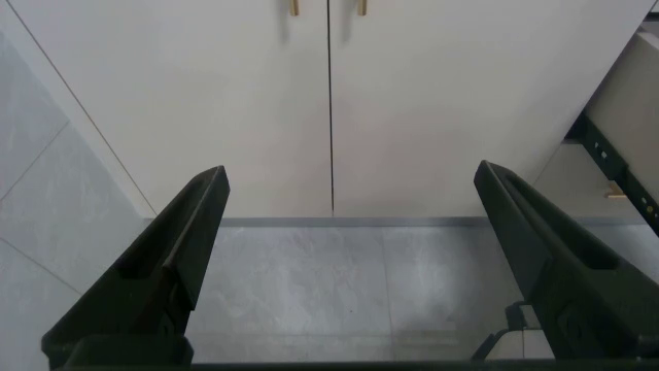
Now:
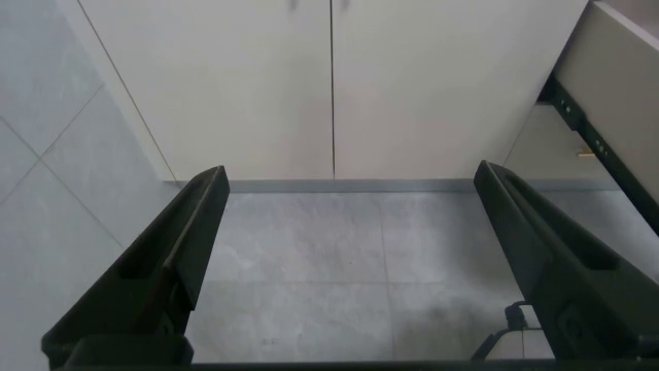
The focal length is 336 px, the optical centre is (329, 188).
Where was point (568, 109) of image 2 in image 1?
[604, 155]
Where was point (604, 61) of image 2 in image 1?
[654, 105]
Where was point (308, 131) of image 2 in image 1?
[303, 171]
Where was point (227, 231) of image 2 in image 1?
[215, 272]
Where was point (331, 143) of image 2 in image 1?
[329, 183]
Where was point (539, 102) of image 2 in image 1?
[567, 139]
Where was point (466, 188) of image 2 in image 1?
[478, 222]
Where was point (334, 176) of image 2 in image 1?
[332, 214]
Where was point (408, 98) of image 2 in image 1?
[417, 137]
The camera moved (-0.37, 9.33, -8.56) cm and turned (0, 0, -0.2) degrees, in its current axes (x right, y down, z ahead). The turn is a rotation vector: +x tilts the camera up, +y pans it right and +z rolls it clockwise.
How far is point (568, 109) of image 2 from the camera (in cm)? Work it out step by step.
Match in image 1: (604, 155)
Lens distortion: small
Corrected for the turn = (604, 155) rotated by (0, 0, 0.2) degrees = (604, 156)
Shift in y = 156 - 109 = 47 px
Pixels from centre = 156 - 188 = -32 px
Depth = (focal length * move down - pixels from centre * move ahead) / shift = (336 * 9.33 - (-32) * (-8.56)) / 47 = (3134.88 - 273.92) / 47 = 2860.96 / 47 = 60.9 cm
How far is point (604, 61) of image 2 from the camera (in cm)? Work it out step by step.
Match in image 1: (654, 105)
Lens distortion: small
Corrected for the turn = (654, 105) rotated by (0, 0, 0.2) degrees = (654, 106)
Shift in x = 654 - 604 = 50 px
Pixels from centre = 654 - 329 = 325 px
Depth = (focal length * move right - pixels from centre * move ahead) / shift = (336 * (-0.37) - 325 * (-8.56)) / 50 = (-124.32 - (-2782)) / 50 = 2657.68 / 50 = 53.2 cm
